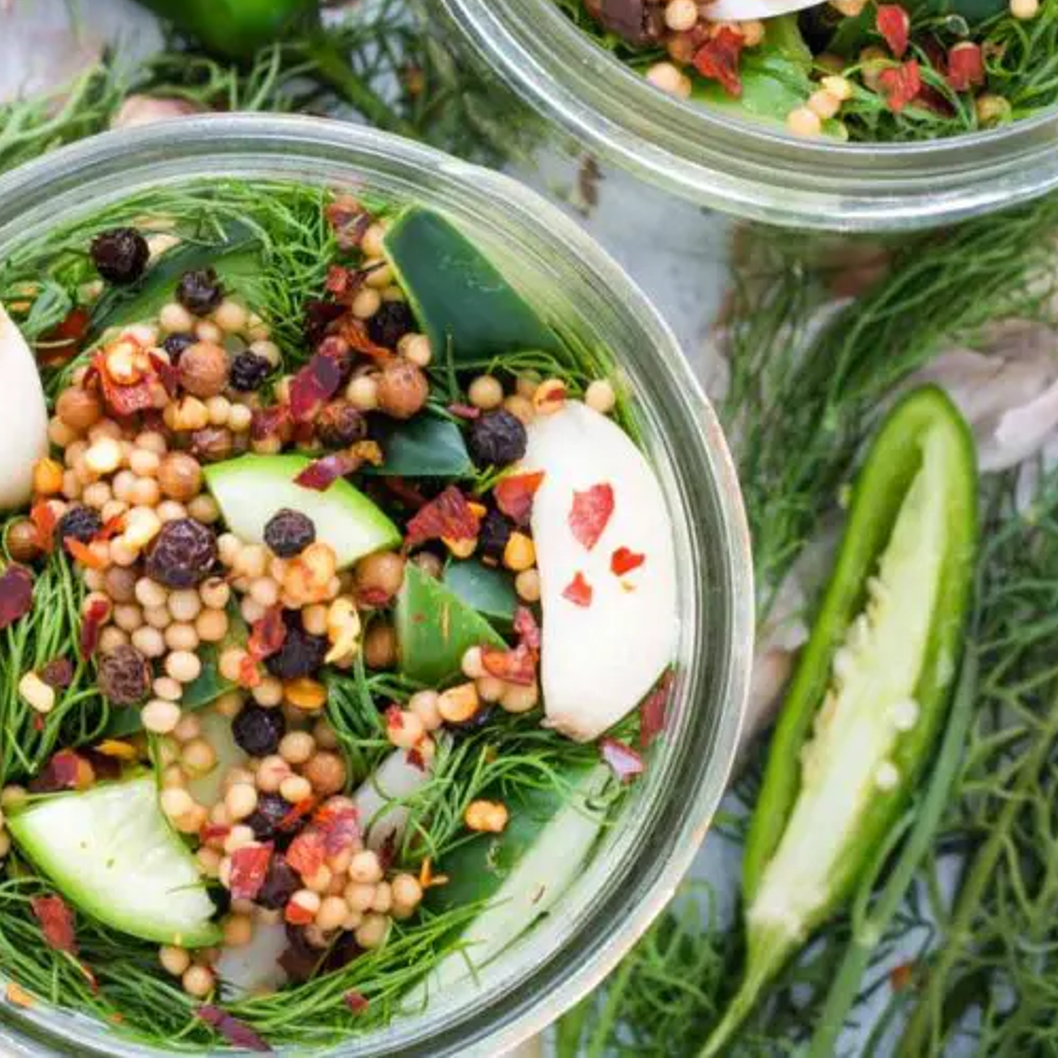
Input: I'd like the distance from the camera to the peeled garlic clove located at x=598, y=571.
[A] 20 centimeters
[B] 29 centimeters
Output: [B]
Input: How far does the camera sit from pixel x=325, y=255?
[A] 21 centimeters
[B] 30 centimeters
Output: [B]
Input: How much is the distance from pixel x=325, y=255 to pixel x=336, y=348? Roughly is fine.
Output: 1 centimeter
